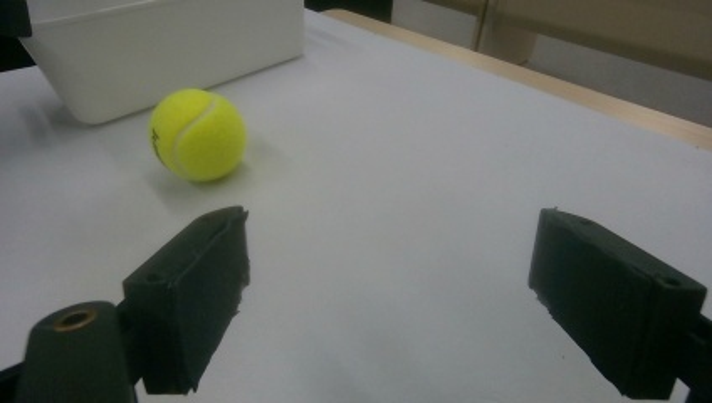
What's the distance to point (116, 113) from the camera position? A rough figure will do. Approximately 34 centimeters.
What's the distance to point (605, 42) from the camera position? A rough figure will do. Approximately 130 centimeters.
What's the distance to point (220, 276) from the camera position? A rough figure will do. Approximately 8 centimeters.
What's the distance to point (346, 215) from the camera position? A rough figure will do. Approximately 26 centimeters.
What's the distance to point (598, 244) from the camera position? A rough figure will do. Approximately 8 centimeters.
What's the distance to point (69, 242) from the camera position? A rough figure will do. Approximately 24 centimeters.
